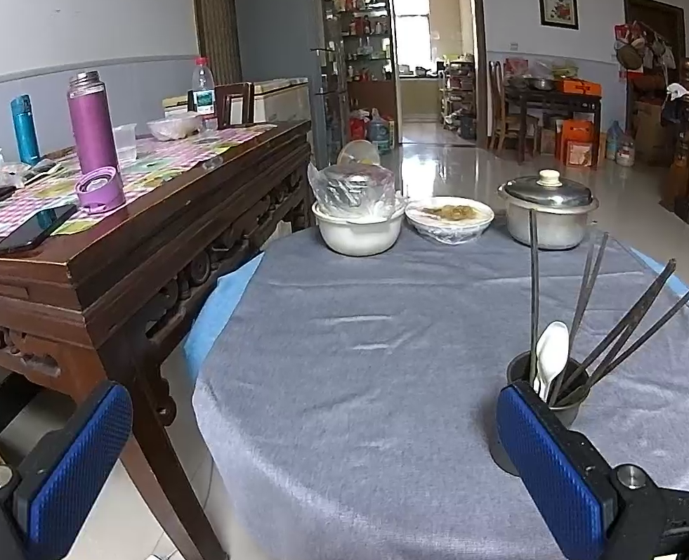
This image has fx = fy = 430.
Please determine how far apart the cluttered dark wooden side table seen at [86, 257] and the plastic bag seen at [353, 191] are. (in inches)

Best guess: 19.1 inches.

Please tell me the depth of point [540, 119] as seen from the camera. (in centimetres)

Maybe 410.8 centimetres.

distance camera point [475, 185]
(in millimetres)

About 3265 millimetres from the camera.

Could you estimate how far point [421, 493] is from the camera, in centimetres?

About 36.5 centimetres from the camera.

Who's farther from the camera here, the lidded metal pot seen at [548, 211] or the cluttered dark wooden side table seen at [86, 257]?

The lidded metal pot is further.

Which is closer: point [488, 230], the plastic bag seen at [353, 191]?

The plastic bag seen at [353, 191], by the look of it.

